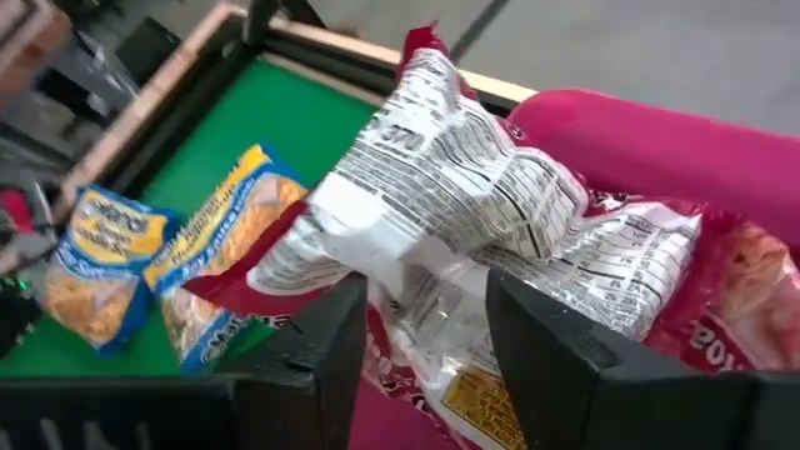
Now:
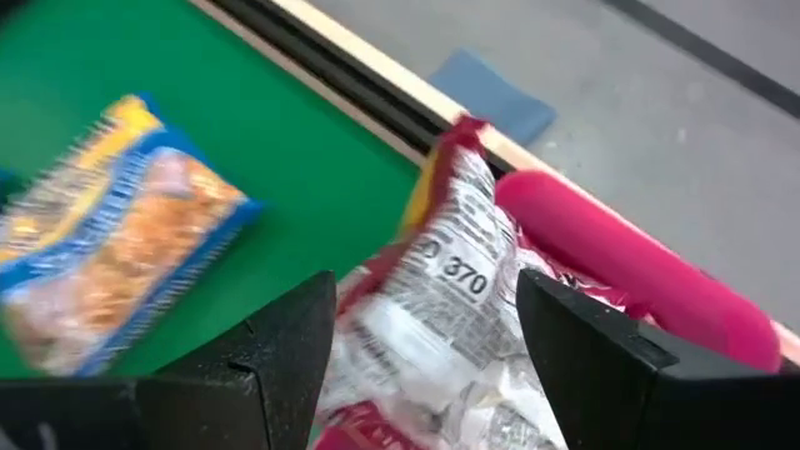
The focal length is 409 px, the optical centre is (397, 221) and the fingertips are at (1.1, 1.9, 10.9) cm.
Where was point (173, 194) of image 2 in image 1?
[266, 204]
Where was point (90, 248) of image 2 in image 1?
[213, 253]
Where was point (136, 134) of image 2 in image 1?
[251, 168]
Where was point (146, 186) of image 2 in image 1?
[250, 202]
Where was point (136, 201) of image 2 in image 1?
[242, 214]
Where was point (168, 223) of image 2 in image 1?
[261, 226]
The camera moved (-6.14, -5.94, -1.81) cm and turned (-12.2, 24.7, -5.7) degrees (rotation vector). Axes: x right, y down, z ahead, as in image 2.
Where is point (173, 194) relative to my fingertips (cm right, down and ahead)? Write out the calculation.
In image 1: (266, 204)
Lens distortion: small
With the camera's turn undone = (266, 204) rotated by (12.2, -24.7, 5.7) degrees = (19, 66)
Disparity in x = 19 - 173 = -154 px
Pixels from centre = 19 - 397 = -378 px
Depth = (focal length × move right - pixels from centre × move ahead) / disparity = (409 × (-6.14) - (-378) × (-1.81)) / (-154) = (-2511.26 - 684.18) / (-154) = -3195.44 / (-154) = 20.7 cm
Right of the camera ≈ -11.5 cm
Down from the camera ≈ -1.4 cm
Offset = (right, down, depth) - fingertips = (-11.5, -1.4, 20.7) - (1.1, 1.9, 10.9) = (-12.6, -3.3, 9.8) cm
Between the fingers? no
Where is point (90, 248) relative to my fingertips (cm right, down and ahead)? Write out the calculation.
In image 1: (213, 253)
Lens distortion: small
With the camera's turn undone = (213, 253) rotated by (12.2, -24.7, 5.7) degrees = (-76, 122)
Disparity in x = -76 - 90 = -166 px
Pixels from centre = -76 - 397 = -473 px
Depth = (focal length × move right - pixels from centre × move ahead) / disparity = (409 × (-6.14) - (-473) × (-1.81)) / (-166) = (-2511.26 - 856.13) / (-166) = -3367.39 / (-166) = 20.3 cm
Right of the camera ≈ -15.5 cm
Down from the camera ≈ 1.4 cm
Offset = (right, down, depth) - fingertips = (-15.5, 1.4, 20.3) - (1.1, 1.9, 10.9) = (-16.6, -0.5, 9.4) cm
Between the fingers? no
